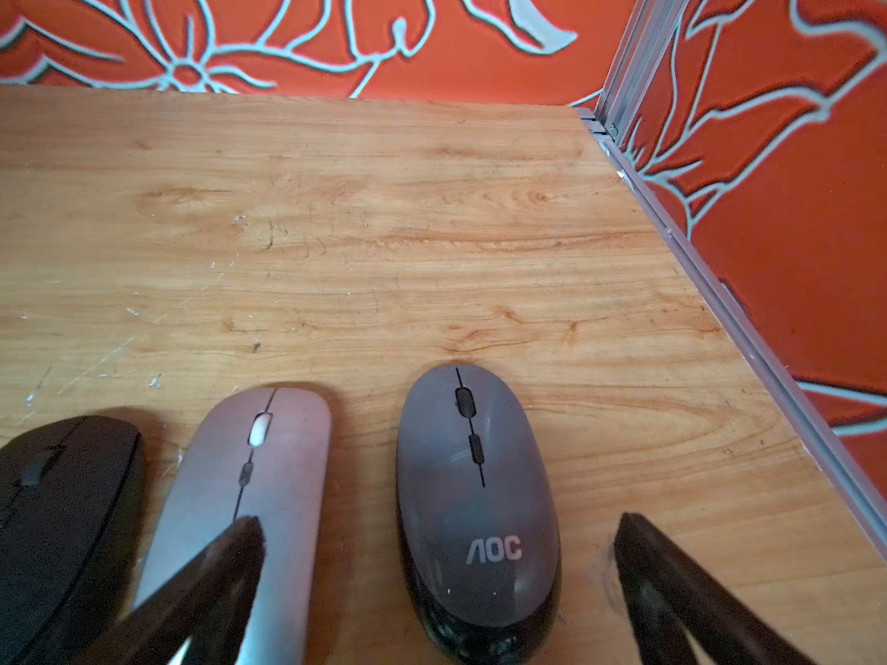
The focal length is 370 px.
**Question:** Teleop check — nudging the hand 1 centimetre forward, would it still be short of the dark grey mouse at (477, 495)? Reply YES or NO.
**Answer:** YES

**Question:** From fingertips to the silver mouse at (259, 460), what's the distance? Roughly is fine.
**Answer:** 9 centimetres

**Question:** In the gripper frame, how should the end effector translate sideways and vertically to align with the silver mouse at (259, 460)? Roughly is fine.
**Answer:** 7 centimetres left, then 2 centimetres down

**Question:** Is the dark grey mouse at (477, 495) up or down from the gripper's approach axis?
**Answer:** down

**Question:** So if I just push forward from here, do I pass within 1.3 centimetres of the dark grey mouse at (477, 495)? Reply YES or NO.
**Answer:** NO

